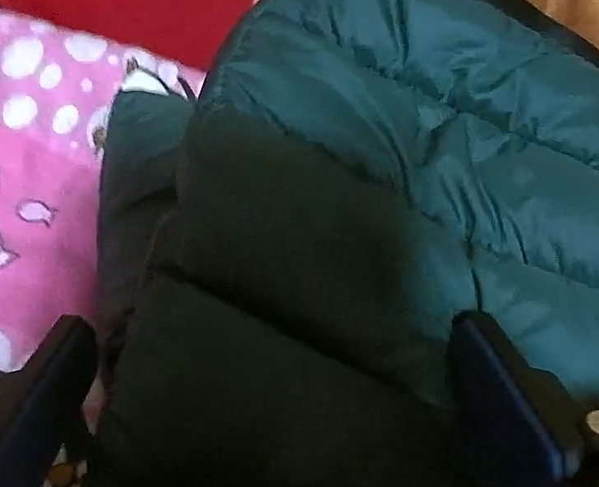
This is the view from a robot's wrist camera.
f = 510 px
Quick one: depth of the surface at (77, 267)?
[1] 14.6 cm [2] 23.9 cm
[1] 14.6 cm
Quick one: depth of the surface at (135, 26)?
[1] 35.7 cm [2] 20.8 cm
[2] 20.8 cm
Quick one: depth of the surface at (511, 92)?
[1] 26.1 cm [2] 51.8 cm [3] 13.1 cm
[3] 13.1 cm
Quick one: depth of the surface at (11, 454)?
[1] 7.0 cm [2] 3.2 cm
[1] 7.0 cm
Quick one: depth of the surface at (11, 59)?
[1] 28.1 cm [2] 9.8 cm [3] 47.5 cm [4] 16.6 cm
[4] 16.6 cm
Quick one: depth of the surface at (19, 185)?
[1] 5.4 cm [2] 15.4 cm [3] 9.1 cm [4] 26.1 cm
[2] 15.4 cm
What's the distance to the surface at (502, 130) from the camera position?
[1] 13.1 cm [2] 9.2 cm
[1] 13.1 cm
